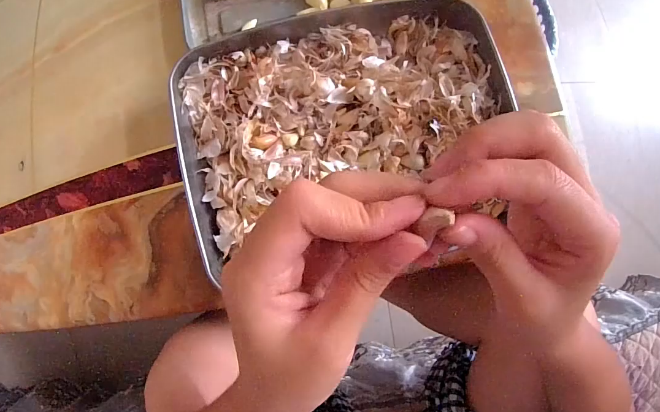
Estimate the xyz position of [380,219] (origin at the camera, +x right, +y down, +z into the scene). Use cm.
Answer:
(1.5, 0.4, 11.2)

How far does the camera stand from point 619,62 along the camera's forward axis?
30.40 inches

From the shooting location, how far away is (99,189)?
0.300 metres

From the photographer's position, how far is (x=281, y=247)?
0.373 feet

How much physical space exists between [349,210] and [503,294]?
69 mm

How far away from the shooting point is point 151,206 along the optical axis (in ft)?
0.992

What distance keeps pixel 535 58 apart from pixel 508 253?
0.279 meters

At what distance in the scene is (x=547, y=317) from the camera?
130mm

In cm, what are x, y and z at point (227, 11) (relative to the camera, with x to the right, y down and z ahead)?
(-9.2, -17.7, 30.2)

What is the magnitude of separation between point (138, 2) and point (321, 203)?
0.345 metres

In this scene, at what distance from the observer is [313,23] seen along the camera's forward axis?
27.6 cm

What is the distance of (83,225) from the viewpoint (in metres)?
0.299

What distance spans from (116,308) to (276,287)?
26.3 cm

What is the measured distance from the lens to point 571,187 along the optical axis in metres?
0.107

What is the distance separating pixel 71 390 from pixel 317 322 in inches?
27.88

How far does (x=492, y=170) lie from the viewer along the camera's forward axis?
0.109 metres

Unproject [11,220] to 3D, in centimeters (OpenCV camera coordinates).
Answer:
(-33.9, 1.0, 29.5)
